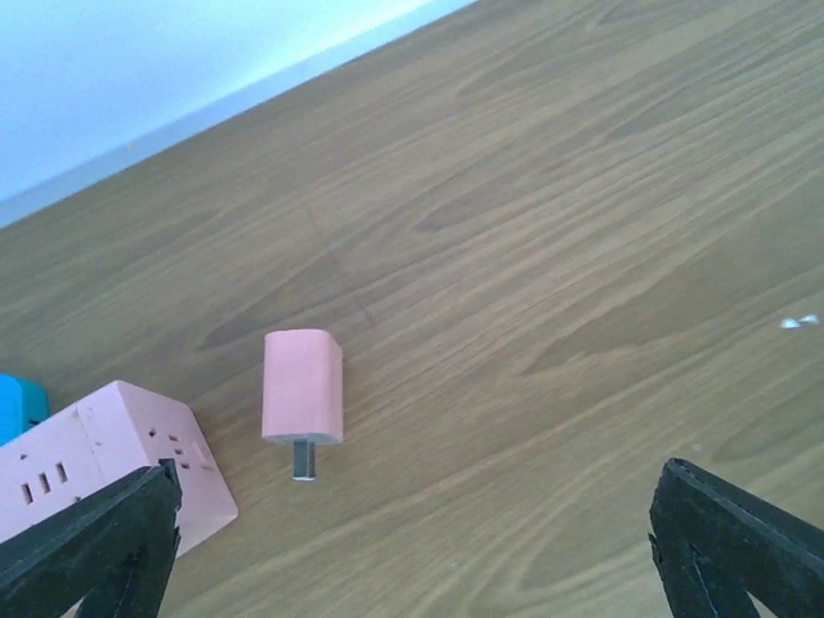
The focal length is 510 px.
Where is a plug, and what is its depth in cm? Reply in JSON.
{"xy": [301, 359], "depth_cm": 19.9}
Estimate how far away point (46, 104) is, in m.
0.261
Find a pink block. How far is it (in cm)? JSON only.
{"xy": [124, 428], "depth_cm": 17.7}
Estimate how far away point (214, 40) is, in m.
0.274
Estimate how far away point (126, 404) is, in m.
0.182
